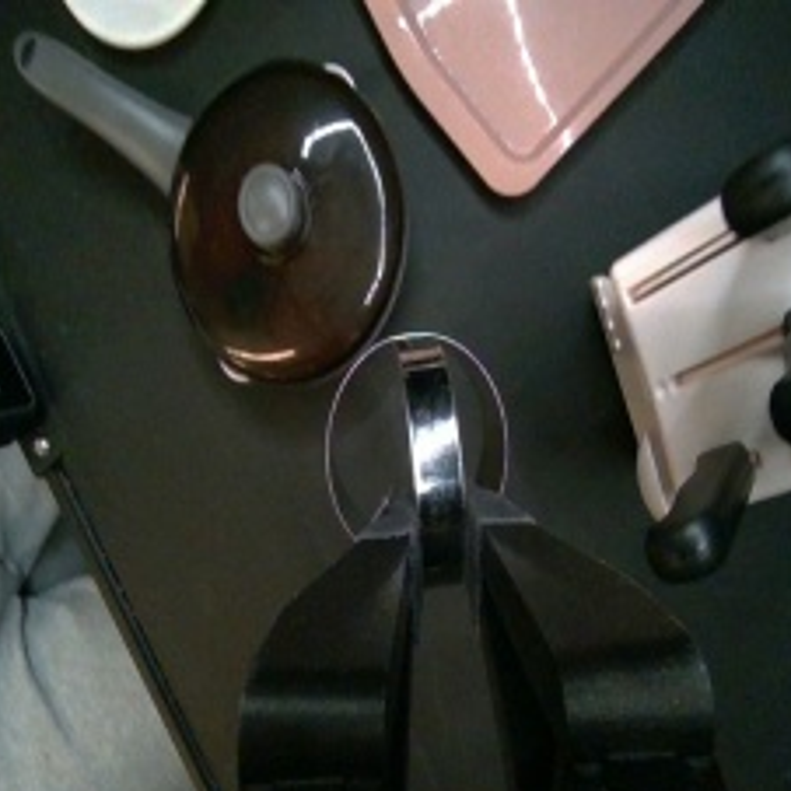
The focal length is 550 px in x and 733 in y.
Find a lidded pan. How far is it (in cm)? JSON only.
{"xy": [285, 211], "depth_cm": 23.3}
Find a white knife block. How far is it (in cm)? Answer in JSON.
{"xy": [733, 334], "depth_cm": 16.3}
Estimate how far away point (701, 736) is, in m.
0.071
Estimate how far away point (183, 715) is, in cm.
30.2
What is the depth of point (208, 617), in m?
0.300
